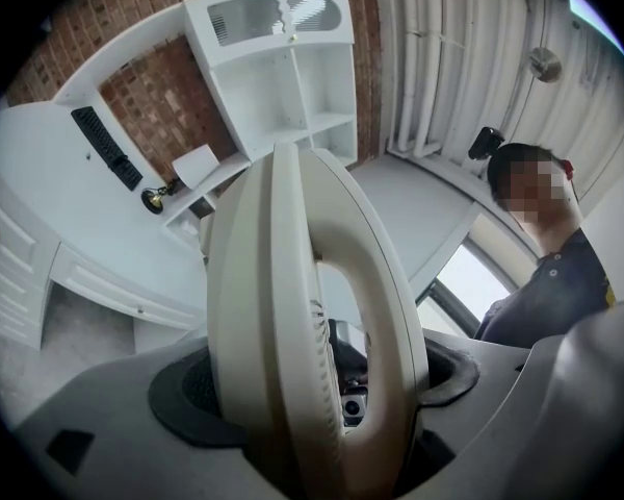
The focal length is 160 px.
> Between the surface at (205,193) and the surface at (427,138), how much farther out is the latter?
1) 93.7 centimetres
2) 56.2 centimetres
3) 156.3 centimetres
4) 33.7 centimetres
2)
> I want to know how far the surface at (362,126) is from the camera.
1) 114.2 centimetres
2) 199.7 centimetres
1)
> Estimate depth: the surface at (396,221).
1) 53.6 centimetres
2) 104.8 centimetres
2)
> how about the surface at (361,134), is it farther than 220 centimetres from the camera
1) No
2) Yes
1)
